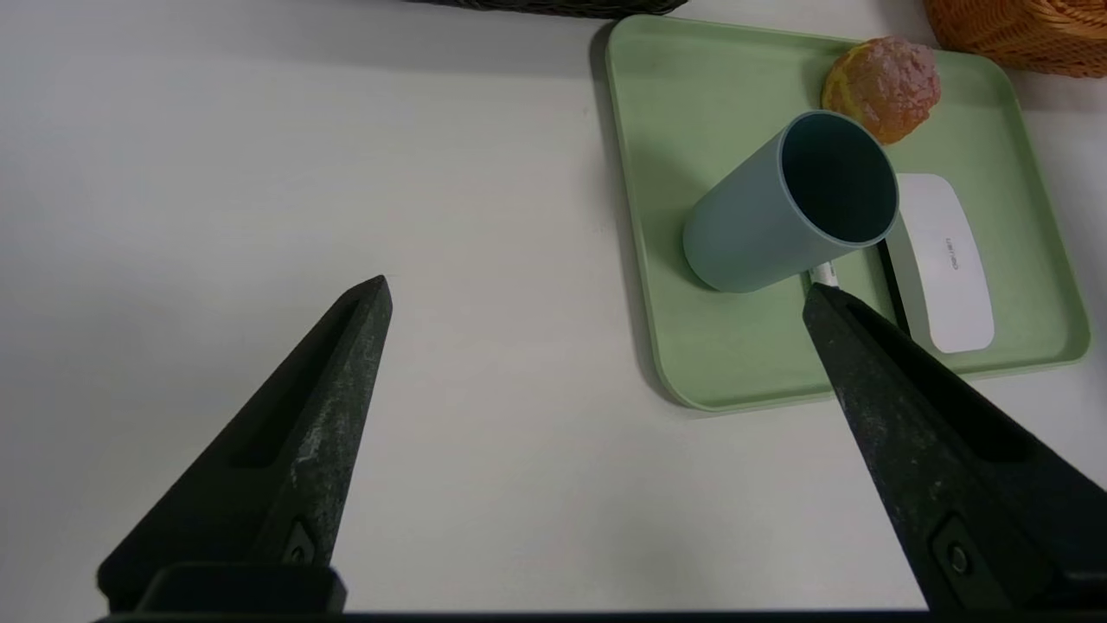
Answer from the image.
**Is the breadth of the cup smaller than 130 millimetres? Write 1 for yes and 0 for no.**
1

